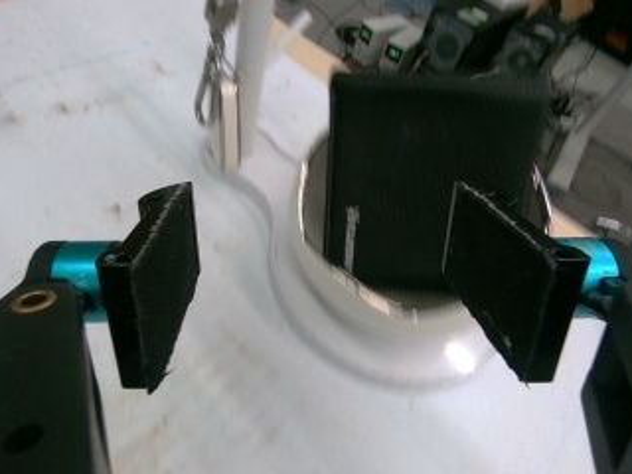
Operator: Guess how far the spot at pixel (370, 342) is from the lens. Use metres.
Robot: The camera is 0.253 metres from the spot at pixel (370, 342).
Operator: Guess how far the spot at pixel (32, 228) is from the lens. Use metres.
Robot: The camera is 0.263 metres from the spot at pixel (32, 228).
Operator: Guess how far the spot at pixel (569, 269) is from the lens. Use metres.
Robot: The camera is 0.074 metres from the spot at pixel (569, 269).
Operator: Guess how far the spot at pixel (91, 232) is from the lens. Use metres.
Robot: The camera is 0.271 metres from the spot at pixel (91, 232).
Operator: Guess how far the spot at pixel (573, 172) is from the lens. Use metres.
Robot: The camera is 1.434 metres from the spot at pixel (573, 172).
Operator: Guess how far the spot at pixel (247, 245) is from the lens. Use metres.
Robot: The camera is 0.291 metres from the spot at pixel (247, 245).
